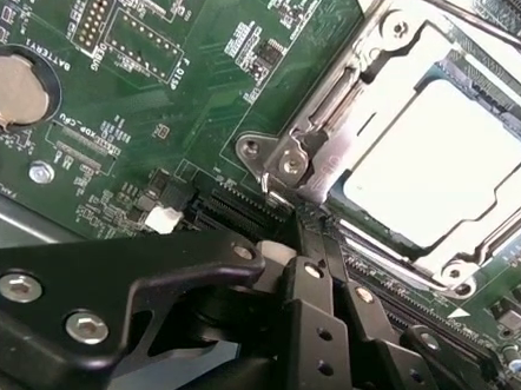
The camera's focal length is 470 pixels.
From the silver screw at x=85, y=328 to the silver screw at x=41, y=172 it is ten centimetres.
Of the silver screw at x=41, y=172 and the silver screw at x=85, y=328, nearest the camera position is the silver screw at x=85, y=328.
